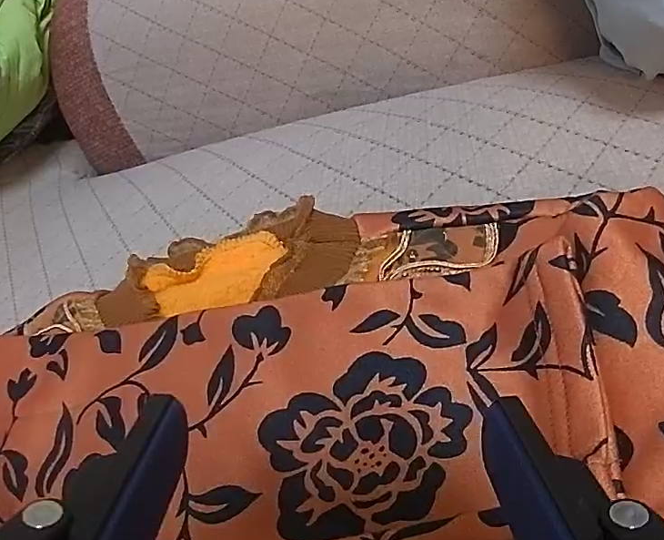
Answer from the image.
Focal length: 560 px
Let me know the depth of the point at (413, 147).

0.349 m

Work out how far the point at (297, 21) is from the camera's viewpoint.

0.416 m

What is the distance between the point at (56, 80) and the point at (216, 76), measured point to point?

0.187 m

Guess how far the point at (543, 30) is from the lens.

0.381 m

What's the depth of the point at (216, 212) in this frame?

0.372 m

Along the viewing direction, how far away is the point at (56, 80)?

0.498 m

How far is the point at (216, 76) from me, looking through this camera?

0.455 m

